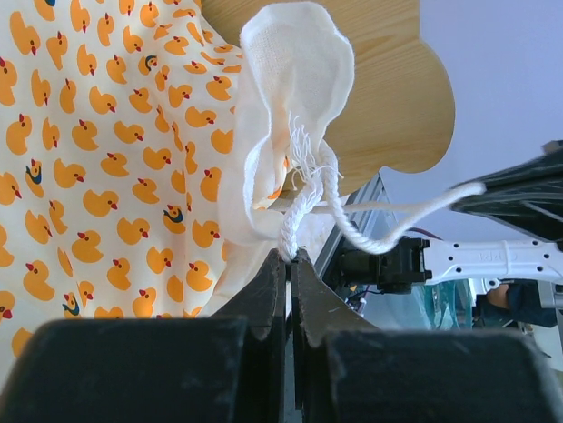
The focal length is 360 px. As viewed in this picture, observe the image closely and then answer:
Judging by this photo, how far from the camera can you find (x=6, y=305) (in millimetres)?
129

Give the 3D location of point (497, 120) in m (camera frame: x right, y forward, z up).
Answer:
(0.394, 0.636, 0.166)

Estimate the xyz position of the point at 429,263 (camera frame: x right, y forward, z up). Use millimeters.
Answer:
(218, 518, -76)

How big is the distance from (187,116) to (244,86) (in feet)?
0.20

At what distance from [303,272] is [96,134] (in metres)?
0.15

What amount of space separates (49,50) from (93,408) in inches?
7.44

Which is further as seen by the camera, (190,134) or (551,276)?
(551,276)

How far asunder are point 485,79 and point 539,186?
516 millimetres

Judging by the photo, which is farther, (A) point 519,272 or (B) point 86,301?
(A) point 519,272

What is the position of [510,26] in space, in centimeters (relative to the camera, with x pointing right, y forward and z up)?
(36.2, 54.7, 29.1)

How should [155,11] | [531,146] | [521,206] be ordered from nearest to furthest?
1. [521,206]
2. [155,11]
3. [531,146]

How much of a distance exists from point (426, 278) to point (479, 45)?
402 mm

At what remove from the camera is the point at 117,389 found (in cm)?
3.0

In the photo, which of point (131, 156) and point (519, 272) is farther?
point (519, 272)

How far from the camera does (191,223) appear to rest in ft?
0.64

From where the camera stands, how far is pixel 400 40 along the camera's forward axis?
238mm

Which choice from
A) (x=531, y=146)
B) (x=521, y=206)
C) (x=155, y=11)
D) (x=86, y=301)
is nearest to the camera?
(x=86, y=301)

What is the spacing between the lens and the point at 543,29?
526 mm

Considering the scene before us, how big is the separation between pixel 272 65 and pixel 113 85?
0.12 meters

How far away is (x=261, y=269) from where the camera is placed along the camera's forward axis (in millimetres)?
115

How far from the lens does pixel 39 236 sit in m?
0.15

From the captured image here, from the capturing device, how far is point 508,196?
19.7cm

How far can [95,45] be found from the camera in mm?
198
